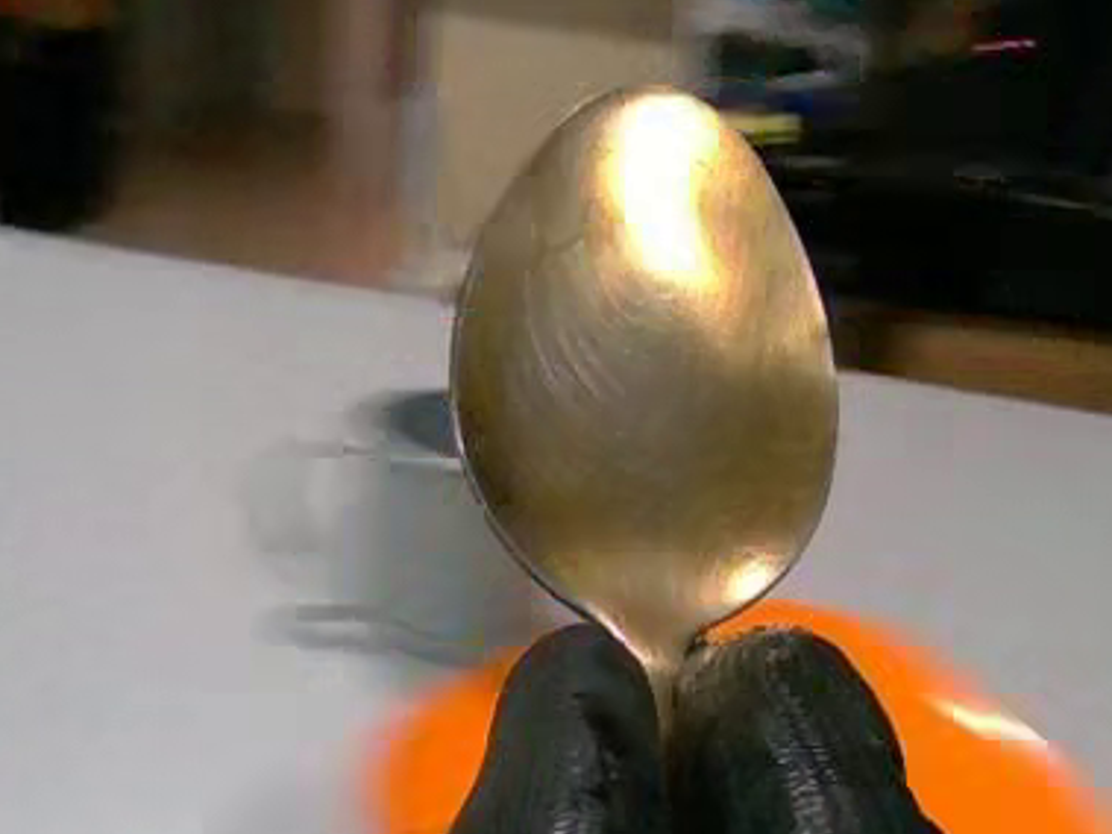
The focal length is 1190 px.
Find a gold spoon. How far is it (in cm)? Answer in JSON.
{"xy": [644, 368], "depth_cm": 11.6}
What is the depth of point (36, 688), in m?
0.39
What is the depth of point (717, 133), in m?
0.12
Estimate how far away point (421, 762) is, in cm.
36.1
